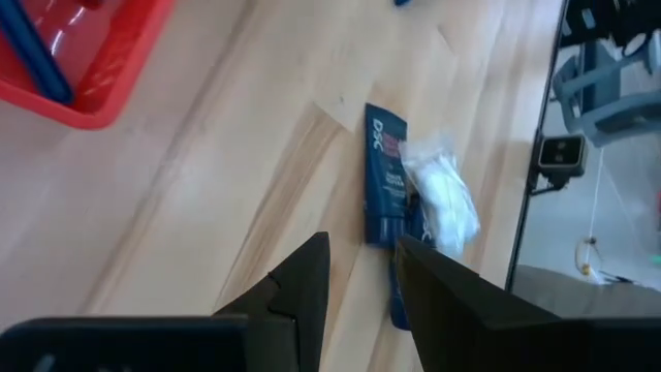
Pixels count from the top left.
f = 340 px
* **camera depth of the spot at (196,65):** 0.174 m
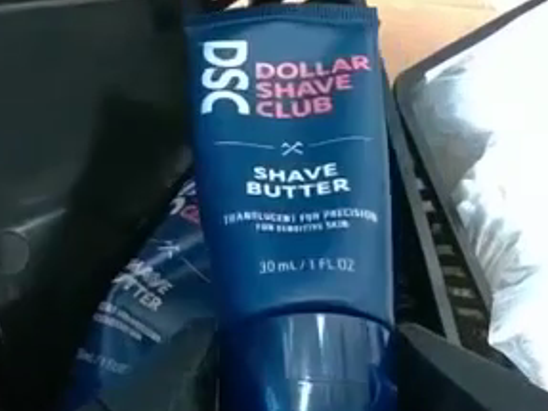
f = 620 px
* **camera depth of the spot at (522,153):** 0.161 m
